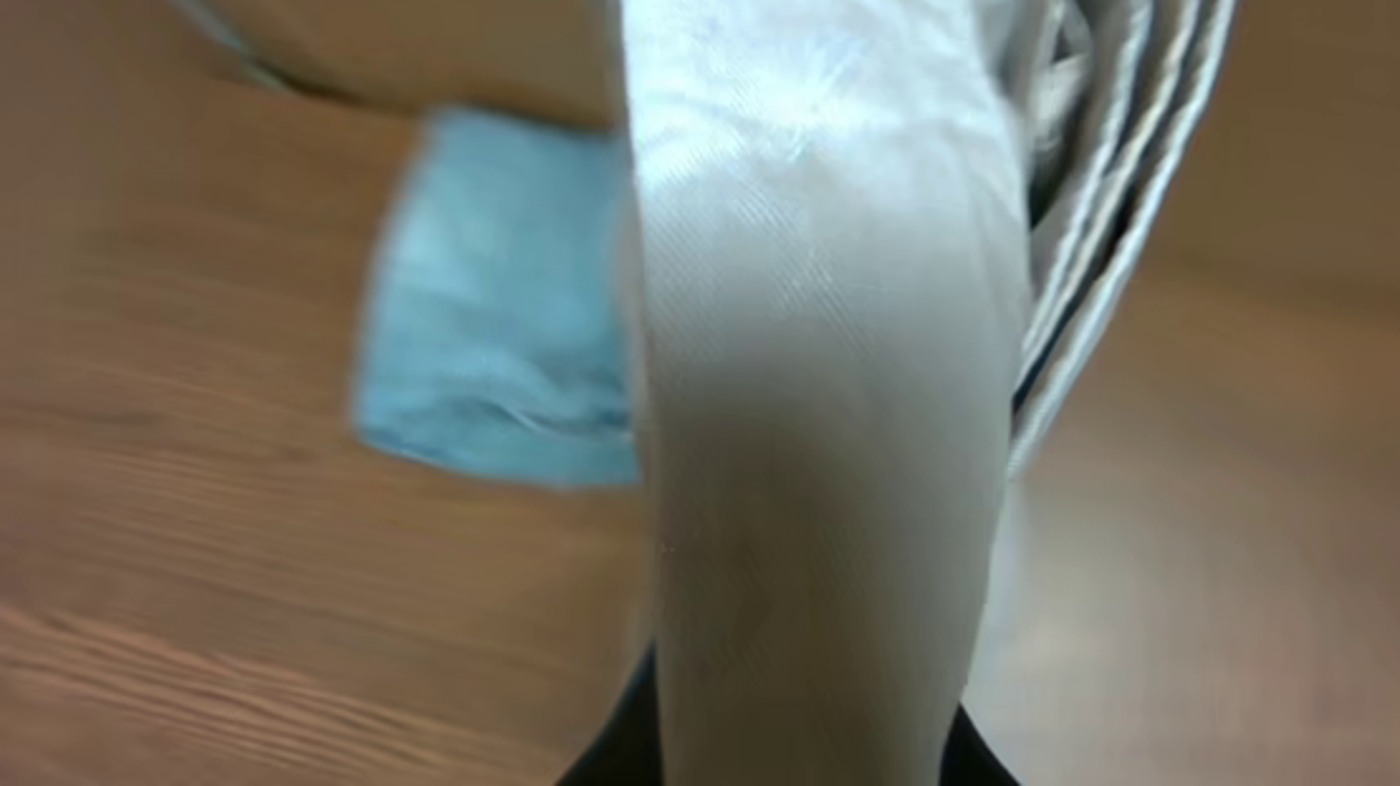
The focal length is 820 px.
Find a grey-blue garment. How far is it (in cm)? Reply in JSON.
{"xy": [488, 398], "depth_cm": 47.3}
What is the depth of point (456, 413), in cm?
49.1
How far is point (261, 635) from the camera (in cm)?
47.2
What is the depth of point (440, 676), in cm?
46.4
